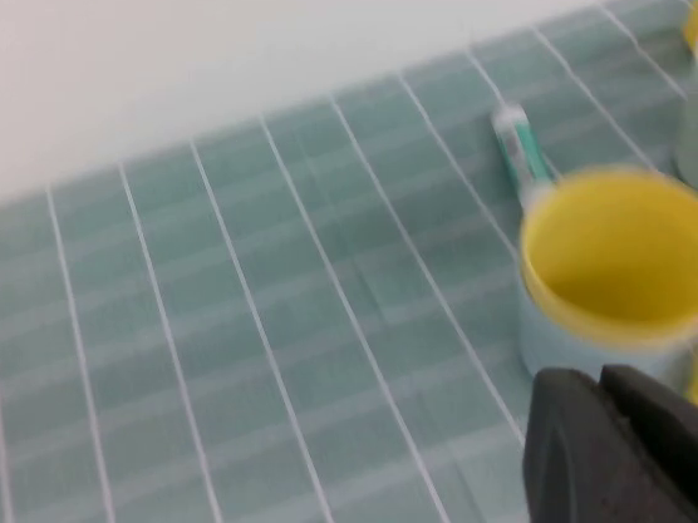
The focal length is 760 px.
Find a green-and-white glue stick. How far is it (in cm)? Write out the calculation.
Position in the image: (520, 149)
Edges: (506, 161), (540, 148)
Size in the image = sqrt((540 - 506)**2 + (161 - 148)**2) = 36 px
Physical size ~ 2.2 cm
Depth = focal length * physical size / size in the image = 760 * 2.2 / 36 = 46.4 cm
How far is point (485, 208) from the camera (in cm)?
46.2
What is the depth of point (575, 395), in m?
0.102
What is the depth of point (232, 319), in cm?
43.7
